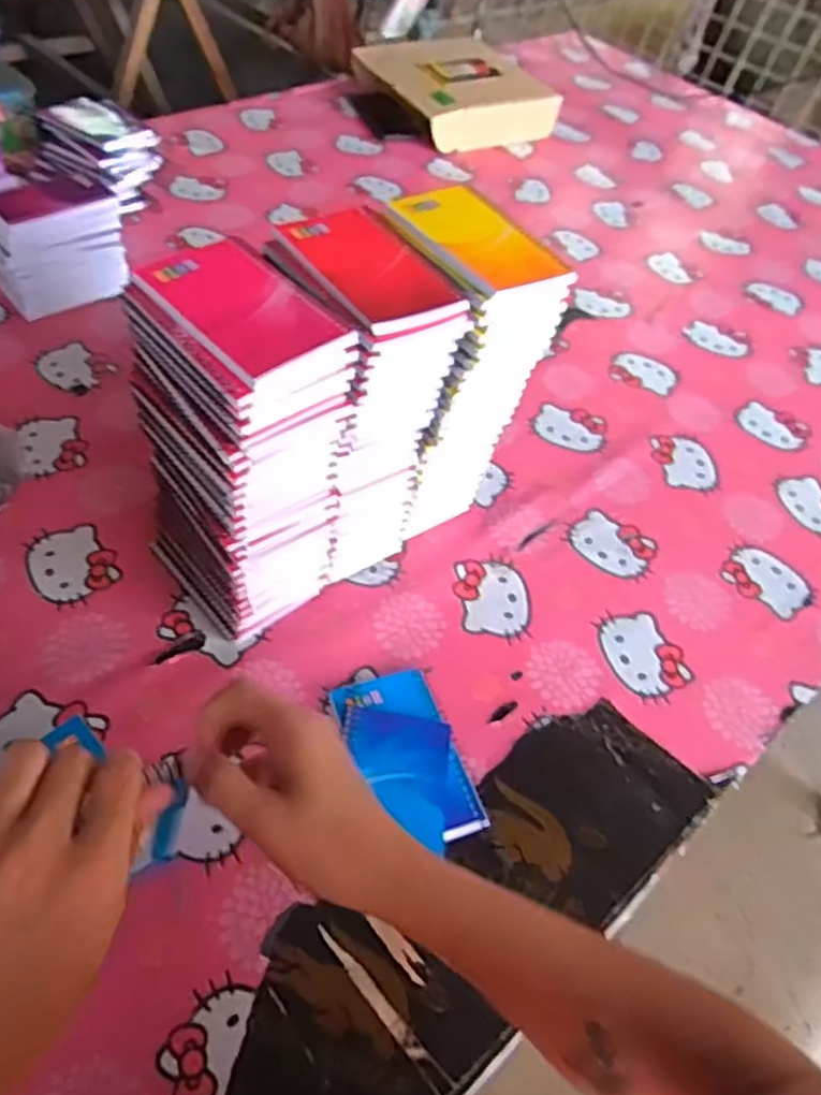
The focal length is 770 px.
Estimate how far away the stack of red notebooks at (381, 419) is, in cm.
63.8
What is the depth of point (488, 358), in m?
0.627
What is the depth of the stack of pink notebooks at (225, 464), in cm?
58.9
